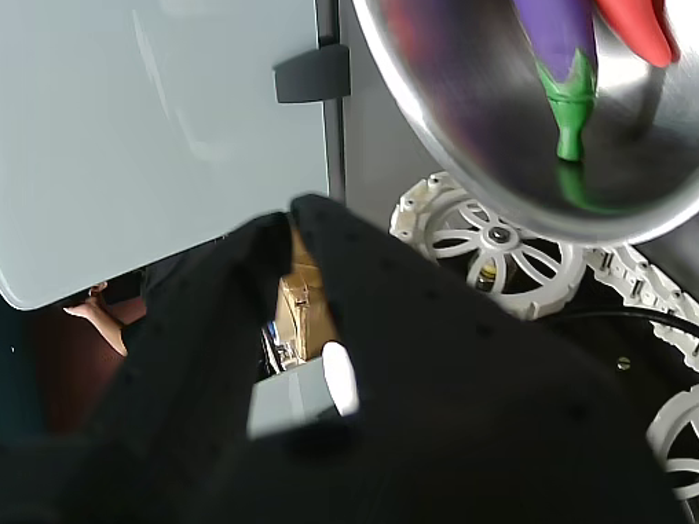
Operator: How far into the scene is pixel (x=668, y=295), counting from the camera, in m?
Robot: Approx. 0.273 metres
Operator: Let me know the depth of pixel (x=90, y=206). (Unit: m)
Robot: Approx. 0.499 metres
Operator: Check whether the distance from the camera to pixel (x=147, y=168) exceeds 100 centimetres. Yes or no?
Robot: No
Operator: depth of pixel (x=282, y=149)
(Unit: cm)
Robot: Approx. 57.0 centimetres
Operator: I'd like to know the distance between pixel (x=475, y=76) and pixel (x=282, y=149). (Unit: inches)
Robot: Approx. 12.7 inches
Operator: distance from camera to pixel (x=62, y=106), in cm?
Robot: Approx. 42.9 centimetres
